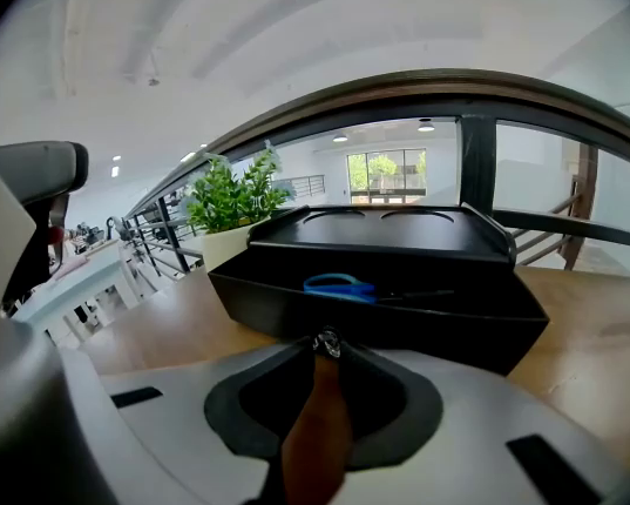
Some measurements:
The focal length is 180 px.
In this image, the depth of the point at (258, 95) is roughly 13.1 ft.
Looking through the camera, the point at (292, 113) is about 1.0 ft away.
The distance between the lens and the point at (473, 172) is 0.7 ft.
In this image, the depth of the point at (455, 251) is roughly 0.4 ft.
